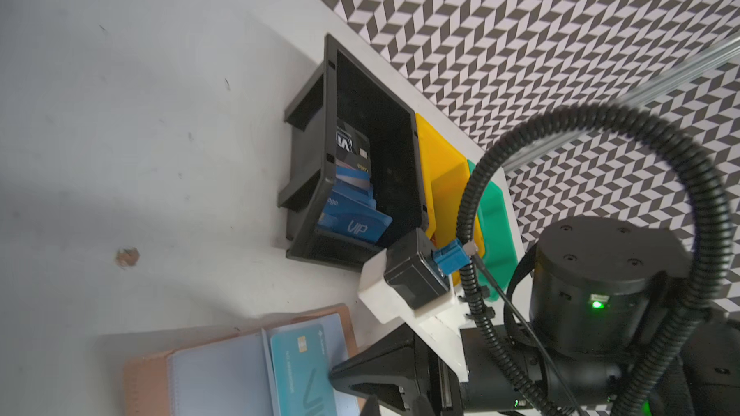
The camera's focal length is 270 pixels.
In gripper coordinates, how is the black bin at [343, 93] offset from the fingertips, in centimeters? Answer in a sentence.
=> Measured from the fingertips in the tool frame, the black bin at [343, 93] lies 4.1 cm to the left, 9.2 cm up and 26.4 cm forward.
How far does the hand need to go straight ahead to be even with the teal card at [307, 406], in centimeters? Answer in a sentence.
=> Counting only the direction the gripper points, the teal card at [307, 406] is ahead of the jaw tips by 7.6 cm.
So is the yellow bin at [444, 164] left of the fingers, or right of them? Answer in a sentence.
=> Relative to the end effector, the yellow bin at [444, 164] falls on the right.
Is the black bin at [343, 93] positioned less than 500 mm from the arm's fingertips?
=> yes
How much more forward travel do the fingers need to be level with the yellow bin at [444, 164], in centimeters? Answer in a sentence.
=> The along-axis distance from the fingertips to the yellow bin at [444, 164] works out to 34.8 cm.
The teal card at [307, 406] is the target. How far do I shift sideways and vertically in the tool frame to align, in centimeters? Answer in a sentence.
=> The alignment correction needed for the teal card at [307, 406] in the tool frame is 5.9 cm to the left and 11.3 cm down.
